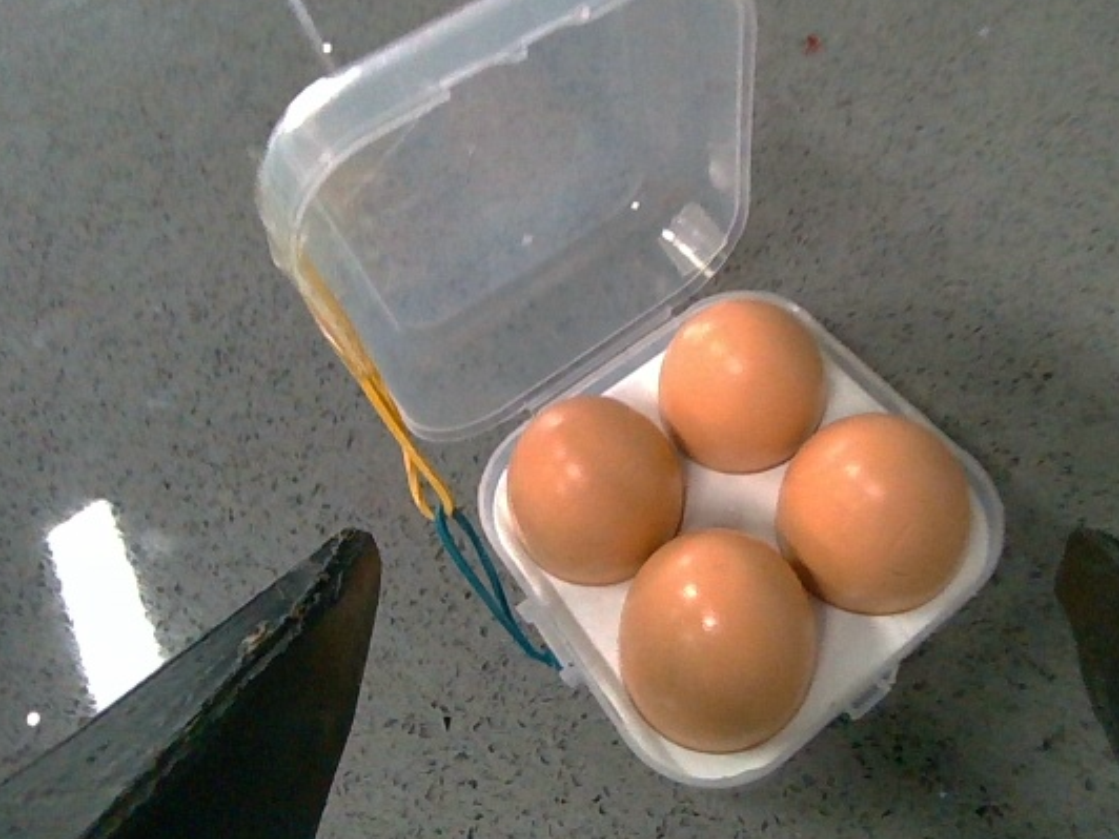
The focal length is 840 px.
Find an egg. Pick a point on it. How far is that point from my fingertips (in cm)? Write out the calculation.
Where the fingertips would meet: pixel (700, 553), depth ≈ 10.0 cm
Egg: pixel (720, 612), depth ≈ 16.2 cm
Forward = object depth − fingertip depth = 16.2 − 10.0 = 6.2 cm
Right of the fingertips ≈ 0.9 cm
Down from the fingertips ≈ 2.5 cm
Total distance = √(forward² + right² + down²) = √(6.2² + 0.9² + 2.5²) = 6.7 cm
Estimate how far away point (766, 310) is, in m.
0.205
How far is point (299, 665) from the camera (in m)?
0.079
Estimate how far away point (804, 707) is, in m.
0.174
